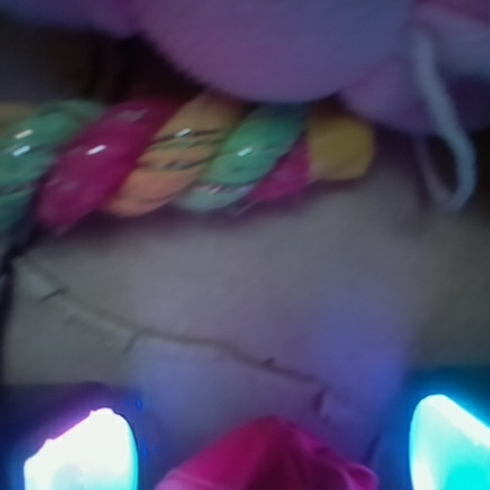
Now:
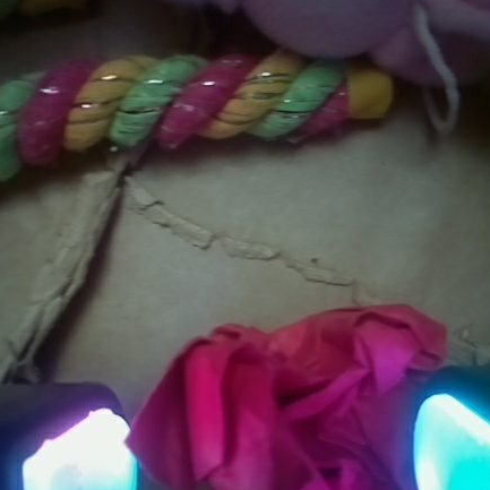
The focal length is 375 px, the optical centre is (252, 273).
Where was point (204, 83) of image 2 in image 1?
[88, 150]
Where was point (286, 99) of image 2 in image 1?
[217, 167]
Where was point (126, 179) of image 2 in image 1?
[13, 263]
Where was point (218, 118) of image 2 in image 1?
[118, 196]
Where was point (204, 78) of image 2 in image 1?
[89, 141]
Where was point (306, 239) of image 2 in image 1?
[258, 335]
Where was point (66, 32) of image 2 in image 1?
out of view
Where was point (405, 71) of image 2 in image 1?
[393, 120]
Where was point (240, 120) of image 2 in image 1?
[151, 197]
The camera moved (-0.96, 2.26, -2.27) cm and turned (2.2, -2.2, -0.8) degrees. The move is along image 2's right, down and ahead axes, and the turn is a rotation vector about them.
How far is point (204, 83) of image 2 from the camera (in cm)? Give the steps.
Same point in image 1: (88, 150)
Lens distortion: small
With the camera's turn undone = (88, 150) rotated by (-2.2, 2.2, 0.8) degrees = (108, 165)
Parallax in x = 108 − 204 = -96 px
Pixels from centre = 108 − 252 = -144 px
Depth = (focal length × move right − pixels from centre × move ahead) / parallax = (375 × (-0.96) − (-144) × (-2.27)) / (-96) = (-360 − 326.88) / (-96) = -686.88 / (-96) = 7.2 cm
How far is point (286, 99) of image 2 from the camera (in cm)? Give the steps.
Same point in image 1: (217, 167)
Lens distortion: small
With the camera's turn undone = (217, 167) rotated by (-2.2, 2.2, 0.8) degrees = (233, 182)
Parallax in y = 182 − 99 = 83 px
Pixels from centre = 182 − 273 = -91 px
Depth = (focal length × move down − pixels from centre × move ahead) / parallax = (375 × 2.26 − (-91) × (-2.27)) / 83 = (847.5 − 206.57) / 83 = 640.93 / 83 = 7.7 cm
